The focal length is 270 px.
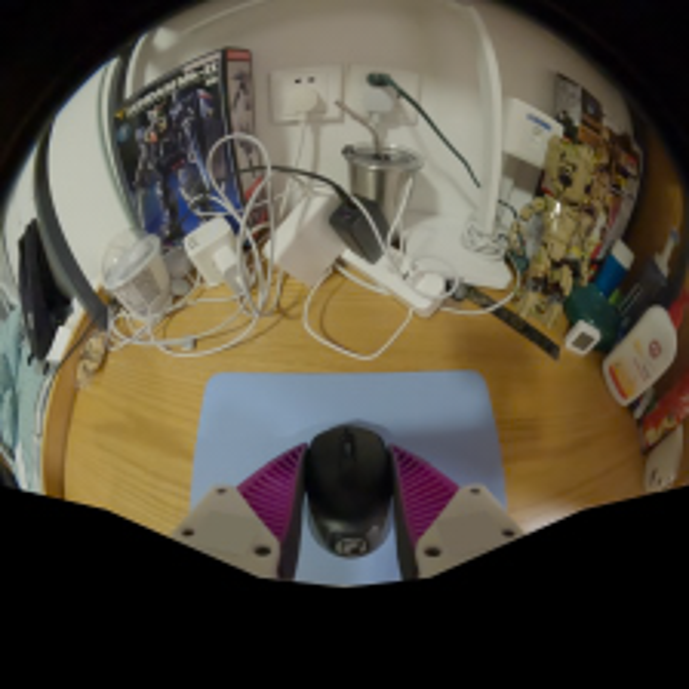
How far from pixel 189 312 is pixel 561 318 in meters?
0.493

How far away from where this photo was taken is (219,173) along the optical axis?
24.8cm

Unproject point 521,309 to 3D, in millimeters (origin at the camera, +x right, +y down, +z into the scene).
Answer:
(217, -42, 278)

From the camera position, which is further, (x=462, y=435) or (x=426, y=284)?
(x=426, y=284)

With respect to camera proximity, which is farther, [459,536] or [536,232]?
[536,232]

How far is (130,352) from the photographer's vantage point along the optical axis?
0.255m

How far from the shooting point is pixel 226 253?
272 mm

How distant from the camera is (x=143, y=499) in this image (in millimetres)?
162

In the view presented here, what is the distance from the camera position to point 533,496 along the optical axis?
0.166 m

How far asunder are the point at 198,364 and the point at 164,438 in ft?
0.280

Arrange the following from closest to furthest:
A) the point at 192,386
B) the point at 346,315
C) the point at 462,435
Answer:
the point at 462,435 < the point at 192,386 < the point at 346,315

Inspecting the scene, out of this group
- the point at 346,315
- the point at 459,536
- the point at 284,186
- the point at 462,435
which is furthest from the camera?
the point at 284,186

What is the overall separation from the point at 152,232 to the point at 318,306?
302mm

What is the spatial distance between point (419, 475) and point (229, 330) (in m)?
0.234

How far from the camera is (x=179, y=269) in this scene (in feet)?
1.030

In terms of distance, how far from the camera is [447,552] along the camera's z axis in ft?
0.195

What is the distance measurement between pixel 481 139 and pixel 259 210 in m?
0.331

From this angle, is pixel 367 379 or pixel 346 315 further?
pixel 346 315

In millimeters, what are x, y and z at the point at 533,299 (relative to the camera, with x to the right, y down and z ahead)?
(230, -53, 266)

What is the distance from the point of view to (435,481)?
11.0 centimetres

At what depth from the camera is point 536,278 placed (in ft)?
0.847

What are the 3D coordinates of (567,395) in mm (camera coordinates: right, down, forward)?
(252, 59, 220)

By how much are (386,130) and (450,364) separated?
298mm
